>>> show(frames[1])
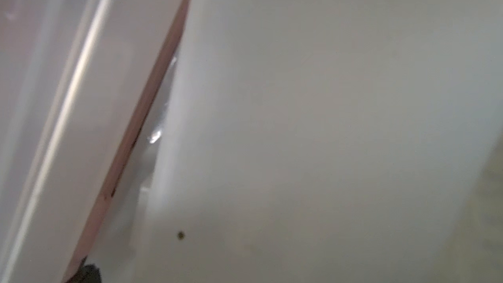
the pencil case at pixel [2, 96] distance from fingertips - 89 mm
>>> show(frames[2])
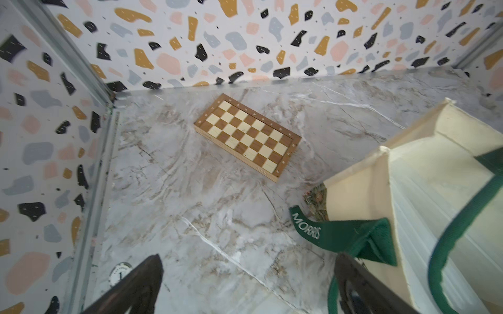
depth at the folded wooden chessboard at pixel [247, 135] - 415 mm
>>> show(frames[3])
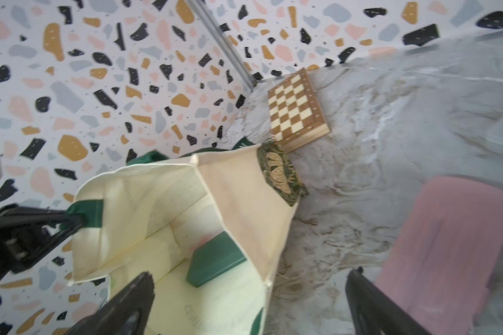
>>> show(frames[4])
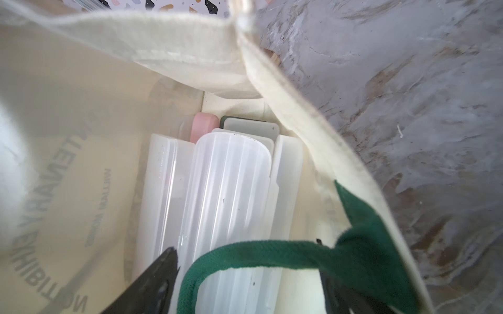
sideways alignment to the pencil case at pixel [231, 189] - 14 mm to the left
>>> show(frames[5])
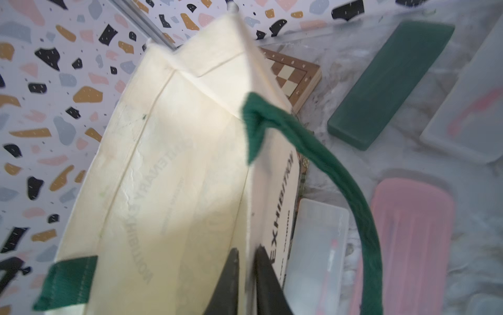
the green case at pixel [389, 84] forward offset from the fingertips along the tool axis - 220 mm
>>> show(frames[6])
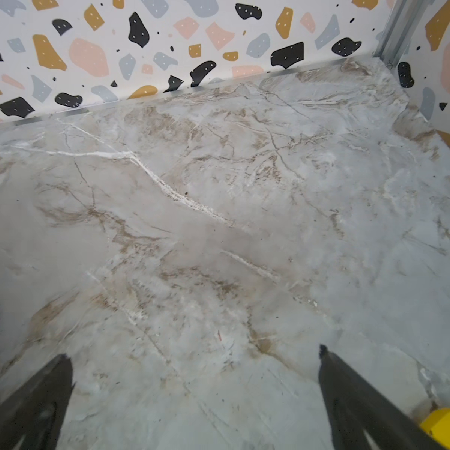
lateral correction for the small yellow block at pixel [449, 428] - 177 mm to the right
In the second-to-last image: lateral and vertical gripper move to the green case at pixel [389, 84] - 211 mm to the right, 60 mm up
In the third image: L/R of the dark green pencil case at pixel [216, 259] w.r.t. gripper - left
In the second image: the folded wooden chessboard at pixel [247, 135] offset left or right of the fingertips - 2 mm to the left
